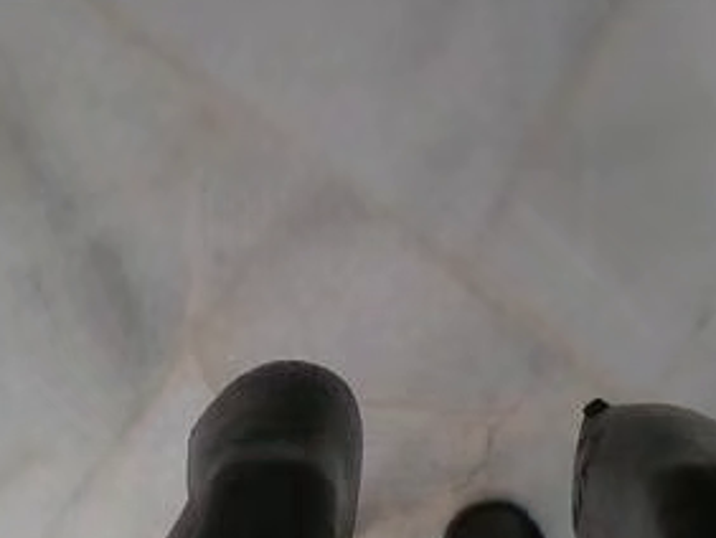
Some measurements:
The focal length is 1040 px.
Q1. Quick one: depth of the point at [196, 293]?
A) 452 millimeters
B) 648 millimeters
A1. B) 648 millimeters

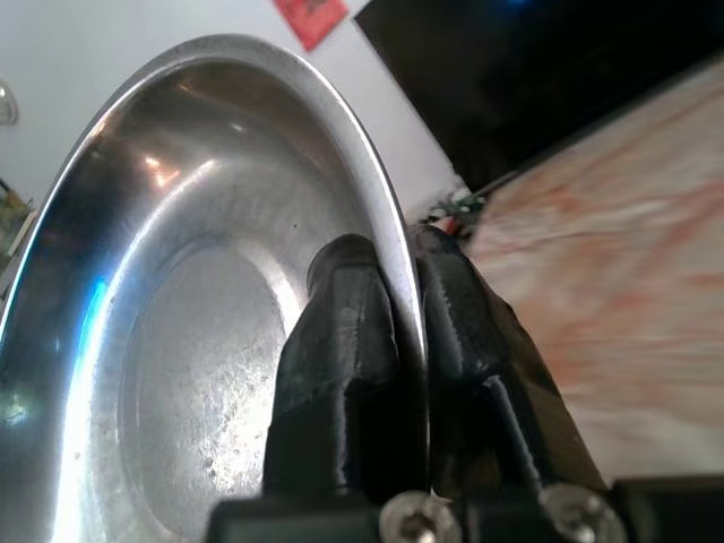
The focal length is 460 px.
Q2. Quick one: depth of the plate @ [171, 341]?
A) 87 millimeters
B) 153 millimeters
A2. B) 153 millimeters

